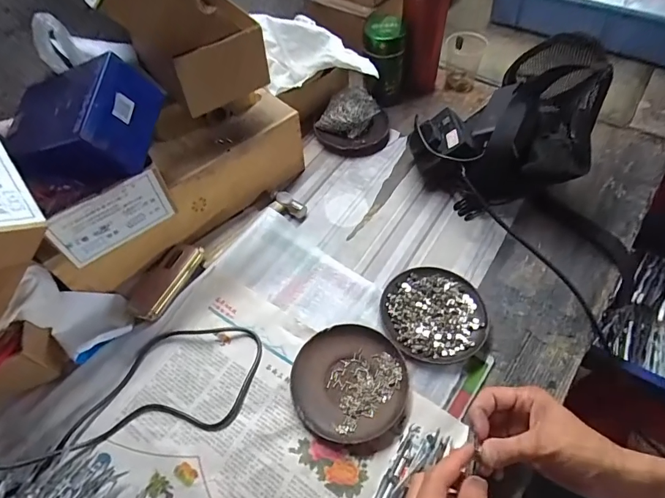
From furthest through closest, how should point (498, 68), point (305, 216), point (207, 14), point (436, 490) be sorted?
1. point (498, 68)
2. point (305, 216)
3. point (207, 14)
4. point (436, 490)

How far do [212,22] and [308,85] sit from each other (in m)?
0.214

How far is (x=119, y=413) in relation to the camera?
42.0cm

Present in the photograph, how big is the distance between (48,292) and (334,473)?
0.349 metres

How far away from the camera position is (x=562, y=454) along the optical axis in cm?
31.5

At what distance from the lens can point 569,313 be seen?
0.466 m

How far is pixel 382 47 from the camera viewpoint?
1.988 feet

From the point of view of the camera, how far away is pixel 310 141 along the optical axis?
2.141 ft

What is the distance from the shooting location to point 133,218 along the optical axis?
413 millimetres

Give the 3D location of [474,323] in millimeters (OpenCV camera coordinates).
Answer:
(156, 82, 453)

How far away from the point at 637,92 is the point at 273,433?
765mm

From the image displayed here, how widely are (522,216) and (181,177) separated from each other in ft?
1.410

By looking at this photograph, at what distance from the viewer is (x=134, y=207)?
40.6cm

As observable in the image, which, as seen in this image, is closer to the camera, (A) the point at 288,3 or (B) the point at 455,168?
(B) the point at 455,168

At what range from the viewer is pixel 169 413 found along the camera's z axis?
423 mm

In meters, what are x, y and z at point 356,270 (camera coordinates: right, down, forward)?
(0.029, 0.027, 0.515)

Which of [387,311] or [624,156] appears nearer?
[387,311]

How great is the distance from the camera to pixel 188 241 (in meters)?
0.540

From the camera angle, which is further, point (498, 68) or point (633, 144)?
point (498, 68)

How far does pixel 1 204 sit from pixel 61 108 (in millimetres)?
97

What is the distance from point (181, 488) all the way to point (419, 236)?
0.382 meters

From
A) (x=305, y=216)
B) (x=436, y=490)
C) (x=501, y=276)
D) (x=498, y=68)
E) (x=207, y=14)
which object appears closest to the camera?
(x=436, y=490)

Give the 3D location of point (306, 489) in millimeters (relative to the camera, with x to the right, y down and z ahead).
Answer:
(-24, 218, 374)
